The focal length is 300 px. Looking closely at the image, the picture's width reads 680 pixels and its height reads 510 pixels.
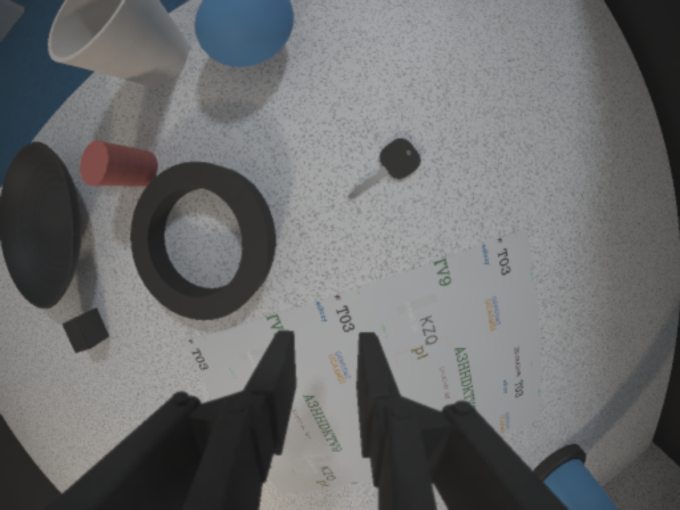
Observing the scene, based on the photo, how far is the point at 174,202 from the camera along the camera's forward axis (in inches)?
7.95

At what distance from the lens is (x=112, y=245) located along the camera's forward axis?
0.693 ft

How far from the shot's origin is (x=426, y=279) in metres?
0.21

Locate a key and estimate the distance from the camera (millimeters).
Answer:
(393,164), 197 millimeters

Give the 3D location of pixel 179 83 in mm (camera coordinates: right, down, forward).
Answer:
(-127, -136, 188)

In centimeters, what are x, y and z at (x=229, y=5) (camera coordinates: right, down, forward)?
(-6.2, -14.0, 12.0)

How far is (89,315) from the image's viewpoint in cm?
20.9

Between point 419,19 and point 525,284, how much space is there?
0.23 metres

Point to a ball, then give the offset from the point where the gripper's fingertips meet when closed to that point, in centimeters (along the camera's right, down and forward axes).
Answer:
(243, 29), offset (-5.0, -16.9, 2.1)

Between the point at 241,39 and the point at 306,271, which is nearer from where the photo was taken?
the point at 241,39

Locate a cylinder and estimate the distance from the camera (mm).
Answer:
[117,165], 151 mm

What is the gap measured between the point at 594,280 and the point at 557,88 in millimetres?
179

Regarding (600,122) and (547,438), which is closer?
(600,122)

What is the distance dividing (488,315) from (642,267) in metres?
0.21

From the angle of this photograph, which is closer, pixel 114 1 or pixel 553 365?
pixel 114 1

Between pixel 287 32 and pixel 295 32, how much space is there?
0.04 m

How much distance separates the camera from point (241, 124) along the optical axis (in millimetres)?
195

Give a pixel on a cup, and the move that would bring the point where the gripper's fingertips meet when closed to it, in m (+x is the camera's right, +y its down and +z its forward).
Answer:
(122, 41), offset (-0.121, -0.165, -0.001)

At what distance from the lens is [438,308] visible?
0.22 m

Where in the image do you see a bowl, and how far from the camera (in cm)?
(40, 225), 20.4 cm

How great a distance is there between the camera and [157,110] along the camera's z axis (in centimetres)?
19.2

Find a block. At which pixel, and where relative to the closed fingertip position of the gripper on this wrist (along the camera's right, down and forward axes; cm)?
(85,331), offset (-22.5, 2.8, 8.6)

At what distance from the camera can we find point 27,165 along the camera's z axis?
0.564 feet
